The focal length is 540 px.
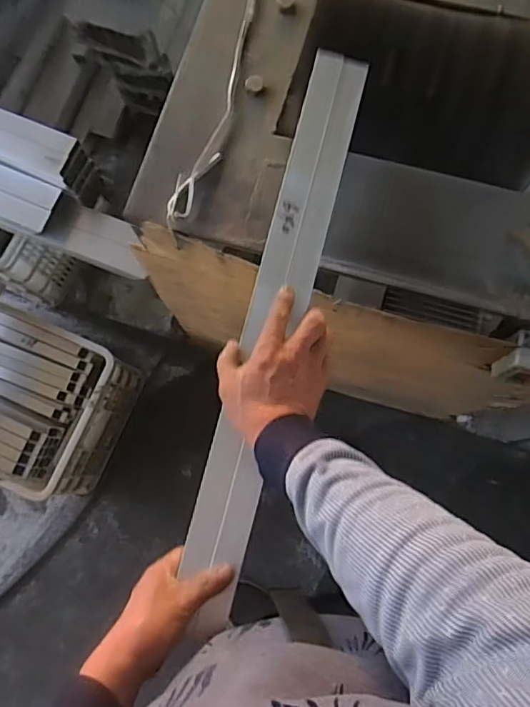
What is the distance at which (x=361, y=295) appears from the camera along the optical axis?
1059 millimetres

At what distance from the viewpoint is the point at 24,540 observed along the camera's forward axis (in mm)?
1321

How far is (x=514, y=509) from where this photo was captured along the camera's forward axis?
1178mm

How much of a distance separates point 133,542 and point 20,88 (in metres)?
1.164

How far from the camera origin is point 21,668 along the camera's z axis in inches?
51.21

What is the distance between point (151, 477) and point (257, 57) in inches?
38.97

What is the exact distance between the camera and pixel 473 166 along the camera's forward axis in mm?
656

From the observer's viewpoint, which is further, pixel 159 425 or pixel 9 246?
pixel 159 425

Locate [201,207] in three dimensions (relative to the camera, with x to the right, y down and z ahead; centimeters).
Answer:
(-7.9, -18.0, 66.8)

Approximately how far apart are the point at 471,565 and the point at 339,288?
2.558 feet

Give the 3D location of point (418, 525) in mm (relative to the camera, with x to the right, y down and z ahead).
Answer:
(108, 121, 380)

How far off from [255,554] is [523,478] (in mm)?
645

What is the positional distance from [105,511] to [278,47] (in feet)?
3.571

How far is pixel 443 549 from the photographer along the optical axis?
0.357 meters

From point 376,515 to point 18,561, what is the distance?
1.209 m

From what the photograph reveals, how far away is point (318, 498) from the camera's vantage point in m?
0.438

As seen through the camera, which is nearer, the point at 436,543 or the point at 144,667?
the point at 436,543

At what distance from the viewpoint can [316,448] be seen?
462mm

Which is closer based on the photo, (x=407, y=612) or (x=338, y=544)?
(x=407, y=612)

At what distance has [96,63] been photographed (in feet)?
4.473

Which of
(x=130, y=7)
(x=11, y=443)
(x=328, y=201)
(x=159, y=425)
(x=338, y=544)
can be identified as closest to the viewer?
(x=338, y=544)

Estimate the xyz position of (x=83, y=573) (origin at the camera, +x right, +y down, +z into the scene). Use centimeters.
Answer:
(-44.4, 53.8, 132.3)

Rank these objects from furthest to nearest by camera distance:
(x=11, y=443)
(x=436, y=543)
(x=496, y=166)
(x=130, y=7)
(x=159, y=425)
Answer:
(x=159, y=425)
(x=11, y=443)
(x=130, y=7)
(x=496, y=166)
(x=436, y=543)
